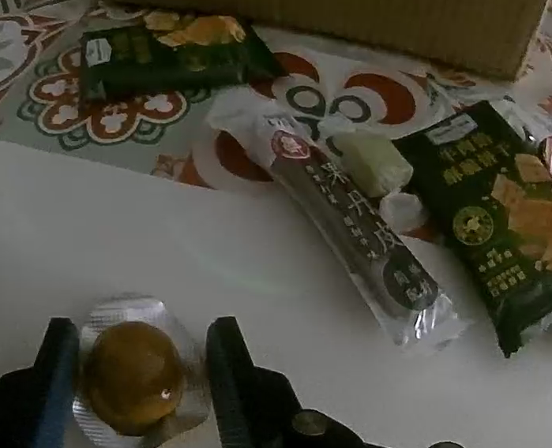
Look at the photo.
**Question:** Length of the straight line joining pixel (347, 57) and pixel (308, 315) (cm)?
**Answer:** 13.5 centimeters

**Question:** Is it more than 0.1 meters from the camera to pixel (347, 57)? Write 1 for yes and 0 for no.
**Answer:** 1

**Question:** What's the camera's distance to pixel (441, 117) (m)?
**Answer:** 0.202 meters

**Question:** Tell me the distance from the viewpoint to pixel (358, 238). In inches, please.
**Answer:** 5.6 inches

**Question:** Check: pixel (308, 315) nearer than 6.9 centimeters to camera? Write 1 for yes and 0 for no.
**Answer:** 0

